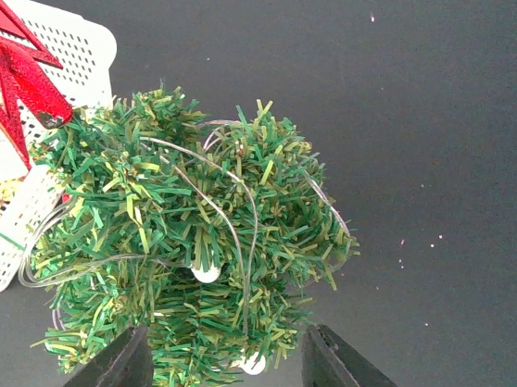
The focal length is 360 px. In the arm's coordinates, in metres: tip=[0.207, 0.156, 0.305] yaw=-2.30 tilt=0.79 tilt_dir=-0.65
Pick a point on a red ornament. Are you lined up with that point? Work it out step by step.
Red ornament: pixel (19, 76)
Going straight down, the gripper lands at: (241, 344)
Offset right in the picture ≈ -0.059 m
Offset up in the picture ≈ 0.075 m
Picture right, in the arm's axes = (cos(yaw), sin(yaw)) = (cos(-2.30), sin(-2.30)) = (-0.666, -0.746)
Picture up, in the arm's axes = (-sin(yaw), cos(yaw)) = (0.746, -0.666)
Move = offset right * picture right + offset up * picture up = -0.059 * (-0.666, -0.746) + 0.075 * (0.746, -0.666) = (0.095, -0.006) m
Goal = tip + move = (0.207, 0.156) + (0.095, -0.006) = (0.302, 0.150) m
Length of the move = sqrt(0.095^2 + (-0.006)^2) = 0.095 m
Lined up (within 0.02 m)? 0.095 >= 0.02, so no
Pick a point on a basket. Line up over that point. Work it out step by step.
Basket: pixel (81, 43)
Going straight down, the gripper lands at: (241, 344)
Offset right in the picture ≈ -0.183 m
Offset up in the picture ≈ 0.328 m
Picture right, in the arm's axes = (cos(yaw), sin(yaw)) = (cos(-2.30), sin(-2.30)) = (-0.666, -0.746)
Picture up, in the arm's axes = (-sin(yaw), cos(yaw)) = (0.746, -0.666)
Move = offset right * picture right + offset up * picture up = -0.183 * (-0.666, -0.746) + 0.328 * (0.746, -0.666) = (0.367, -0.082) m
Goal = tip + move = (0.207, 0.156) + (0.367, -0.082) = (0.574, 0.074) m
Length of the move = sqrt(0.367^2 + (-0.082)^2) = 0.376 m
Lined up already (within 0.02 m)? 0.376 >= 0.02, so no
